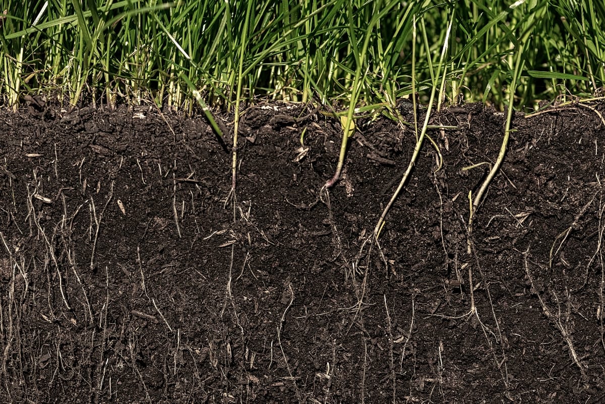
Please estimate how far the spot at pixel [16, 223] lies from the root located at [556, 321].
Options: 0.20m | 0.62m | 0.11m | 0.35m
0.20m
Where along the depth axis is the root located at [556, 321], counting from the camera?
Options: 0.04m | 0.18m | 0.09m | 0.02m
0.18m
If I'm looking through this camera, how far away is the spot at pixel [332, 292]?
Options: 0.28m | 0.18m
0.18m
How far off is the spot at pixel [16, 223] from whoever took this picture?
Options: 0.18m | 0.07m | 0.11m
0.18m
